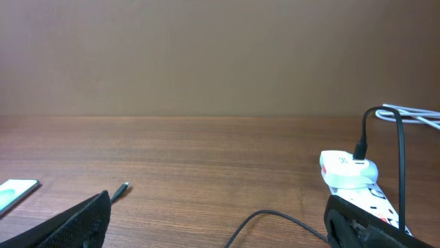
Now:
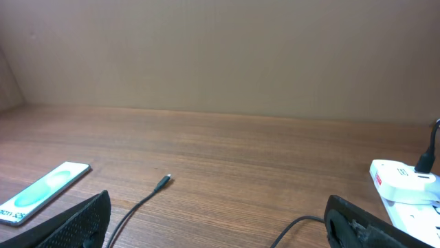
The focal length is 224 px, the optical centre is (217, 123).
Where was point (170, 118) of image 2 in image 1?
[129, 124]
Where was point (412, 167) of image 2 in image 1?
[351, 155]
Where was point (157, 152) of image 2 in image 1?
[114, 160]
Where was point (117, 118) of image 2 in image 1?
[72, 127]
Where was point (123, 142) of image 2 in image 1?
[78, 152]
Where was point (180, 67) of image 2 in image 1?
[137, 71]
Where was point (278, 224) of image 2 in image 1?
[234, 221]
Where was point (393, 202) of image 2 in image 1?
[337, 189]
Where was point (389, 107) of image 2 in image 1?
[336, 102]
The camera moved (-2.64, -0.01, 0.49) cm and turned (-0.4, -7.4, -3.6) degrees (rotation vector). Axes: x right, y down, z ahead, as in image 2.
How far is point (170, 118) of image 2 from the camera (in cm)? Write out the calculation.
Match in image 1: (129, 124)
Lens distortion: small
Without the rotation = (129, 124) rotated by (0.4, 7.4, 3.6) degrees = (161, 118)
Shift in x = 161 - 170 = -9 px, too small to triangulate
Estimated depth ≈ 64.9 cm
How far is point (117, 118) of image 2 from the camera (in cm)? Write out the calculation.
Match in image 1: (72, 127)
Lens distortion: small
Without the rotation = (72, 127) rotated by (0.4, 7.4, 3.6) degrees = (110, 118)
Shift in x = 110 - 117 = -7 px, too small to triangulate
Estimated depth ≈ 67.8 cm
